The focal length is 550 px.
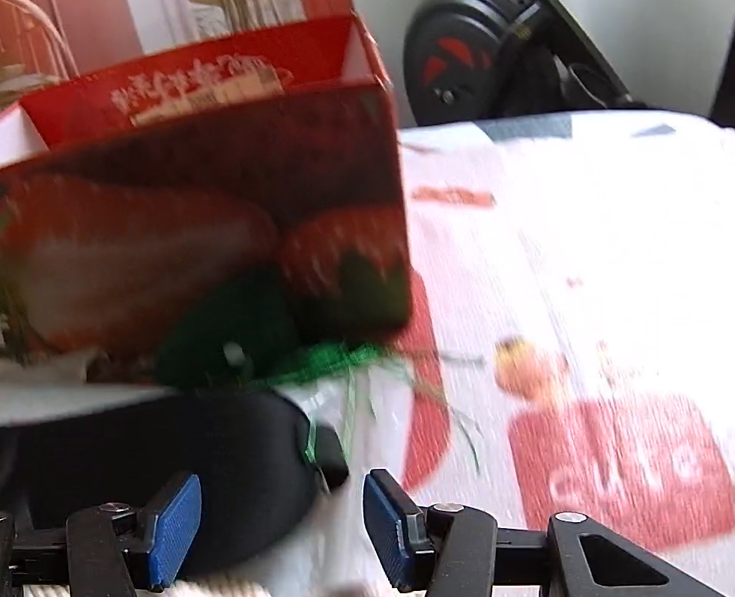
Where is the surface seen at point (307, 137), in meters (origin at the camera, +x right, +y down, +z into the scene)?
(-0.025, -0.071, 0.238)

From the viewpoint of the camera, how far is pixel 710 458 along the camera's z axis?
208 mm

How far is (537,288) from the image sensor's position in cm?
31.7

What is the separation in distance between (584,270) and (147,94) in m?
0.374

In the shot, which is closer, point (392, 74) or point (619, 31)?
point (619, 31)

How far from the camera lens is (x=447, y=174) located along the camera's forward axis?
1.472 ft

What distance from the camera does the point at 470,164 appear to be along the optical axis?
46.0 centimetres

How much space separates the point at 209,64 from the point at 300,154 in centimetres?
24.9

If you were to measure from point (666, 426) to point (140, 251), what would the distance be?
0.879 ft

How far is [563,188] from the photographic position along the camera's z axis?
0.412 meters

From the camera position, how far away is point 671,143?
47.0 cm

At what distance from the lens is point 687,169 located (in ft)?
1.399

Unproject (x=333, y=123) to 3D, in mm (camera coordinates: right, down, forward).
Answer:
(-13, -75, 234)

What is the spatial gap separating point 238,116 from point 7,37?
746 mm

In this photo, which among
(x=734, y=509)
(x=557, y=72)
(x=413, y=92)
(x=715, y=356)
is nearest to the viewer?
(x=734, y=509)

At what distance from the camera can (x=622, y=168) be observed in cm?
43.4

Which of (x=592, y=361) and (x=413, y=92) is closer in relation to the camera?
(x=592, y=361)

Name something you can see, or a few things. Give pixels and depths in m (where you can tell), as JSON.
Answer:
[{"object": "exercise bike", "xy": [564, 21], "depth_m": 0.904}, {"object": "mask", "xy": [69, 472]}, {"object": "box", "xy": [159, 217], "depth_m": 0.257}]
